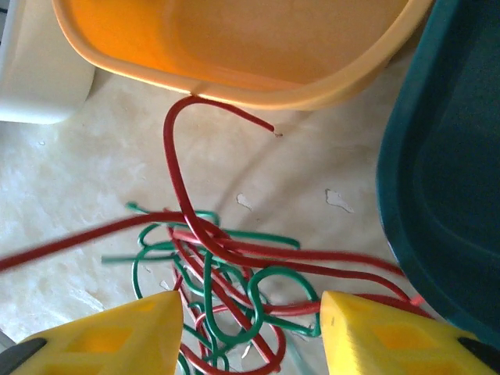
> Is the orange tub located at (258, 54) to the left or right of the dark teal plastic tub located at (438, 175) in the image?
left
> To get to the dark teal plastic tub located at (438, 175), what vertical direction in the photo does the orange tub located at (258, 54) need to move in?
down
